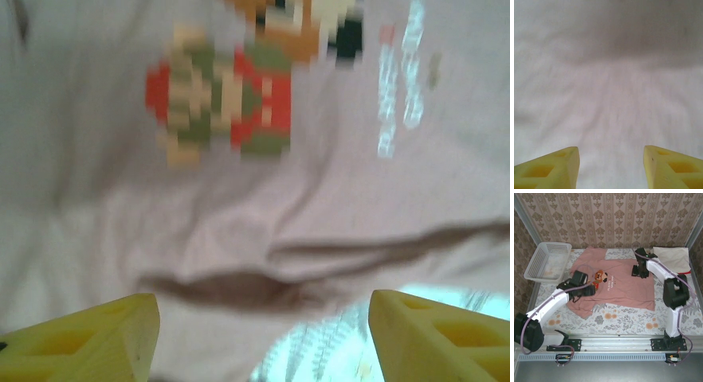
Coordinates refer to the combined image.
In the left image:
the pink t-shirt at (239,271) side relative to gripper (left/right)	left
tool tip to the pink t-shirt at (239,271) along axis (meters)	0.097
